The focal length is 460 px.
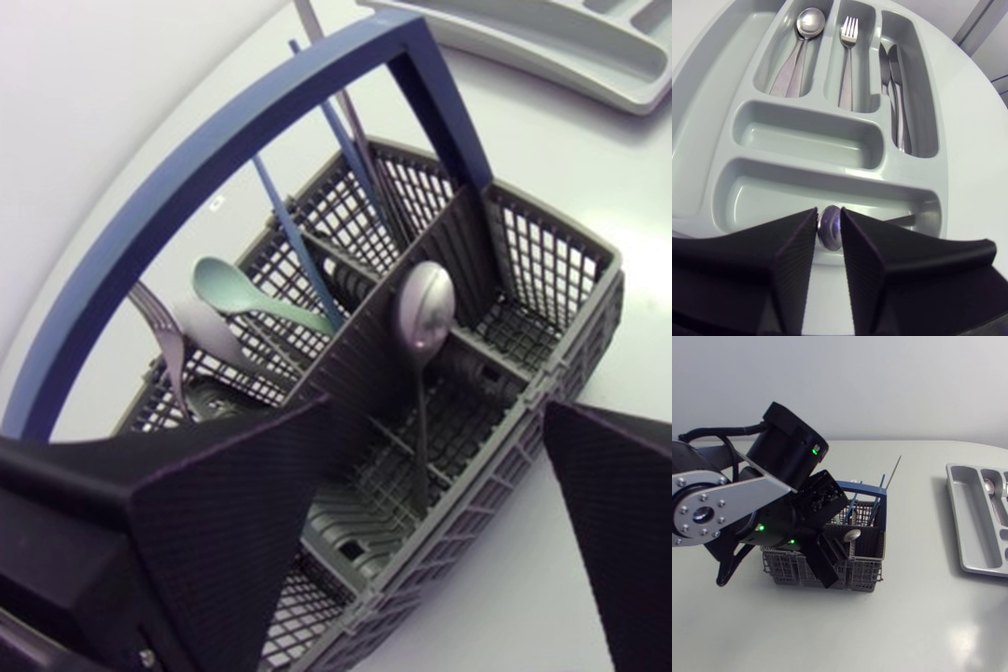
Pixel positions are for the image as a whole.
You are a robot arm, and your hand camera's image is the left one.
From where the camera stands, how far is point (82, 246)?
1.830 ft

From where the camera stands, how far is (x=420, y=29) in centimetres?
11.0

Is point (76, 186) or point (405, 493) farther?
point (76, 186)

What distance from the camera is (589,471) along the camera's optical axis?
3.05 inches

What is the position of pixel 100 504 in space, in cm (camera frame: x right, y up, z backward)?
(-2.8, -2.0, -4.7)

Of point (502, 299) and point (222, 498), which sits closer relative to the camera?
point (222, 498)

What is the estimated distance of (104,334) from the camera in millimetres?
457

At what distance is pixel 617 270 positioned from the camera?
142 millimetres

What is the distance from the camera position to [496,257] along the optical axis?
224 millimetres

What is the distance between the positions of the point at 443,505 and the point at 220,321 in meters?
0.125

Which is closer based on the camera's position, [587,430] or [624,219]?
[587,430]

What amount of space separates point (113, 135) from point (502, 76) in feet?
1.749

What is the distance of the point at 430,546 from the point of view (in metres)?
0.144

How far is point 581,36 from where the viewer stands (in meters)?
0.315

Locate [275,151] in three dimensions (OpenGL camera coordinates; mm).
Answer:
(-67, 184, -443)

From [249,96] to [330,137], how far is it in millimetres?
338

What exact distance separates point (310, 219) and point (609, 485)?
20.1 cm
